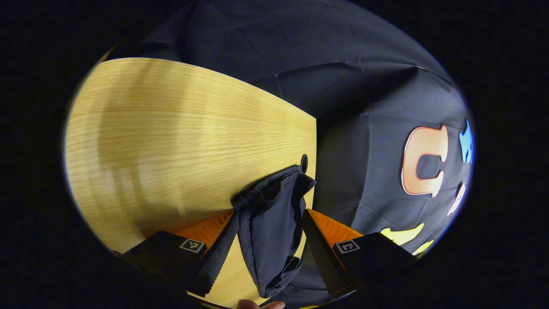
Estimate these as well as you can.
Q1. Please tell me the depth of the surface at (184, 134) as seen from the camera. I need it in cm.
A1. About 9.0 centimeters.

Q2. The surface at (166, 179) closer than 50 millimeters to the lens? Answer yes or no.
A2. No.

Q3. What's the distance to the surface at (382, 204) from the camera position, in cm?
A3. About 37.7 centimeters.

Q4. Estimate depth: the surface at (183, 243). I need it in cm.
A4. About 5.7 centimeters.

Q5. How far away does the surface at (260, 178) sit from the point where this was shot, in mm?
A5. About 184 millimeters.

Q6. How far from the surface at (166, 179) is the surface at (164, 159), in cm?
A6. About 1.7 centimeters.

